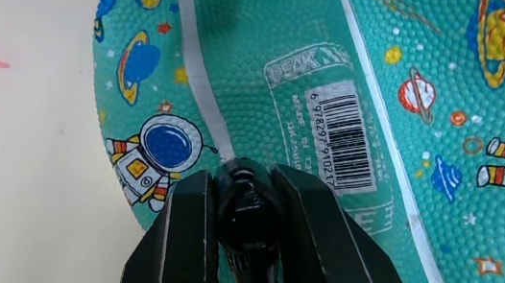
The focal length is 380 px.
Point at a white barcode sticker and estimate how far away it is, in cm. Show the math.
Pixel: (337, 122)
Edge pixels: (330, 85), (350, 192)
Size in pixels = √((350 − 330)² + (192 − 85)²) = 109 px
Physical size ≈ 3.1 cm
Distance = focal length × physical size / size in pixels = 380 × 3.1 / 109 = 10.8 cm
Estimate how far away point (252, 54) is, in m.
0.116
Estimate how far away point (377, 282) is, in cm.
6.1
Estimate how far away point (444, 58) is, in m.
0.108
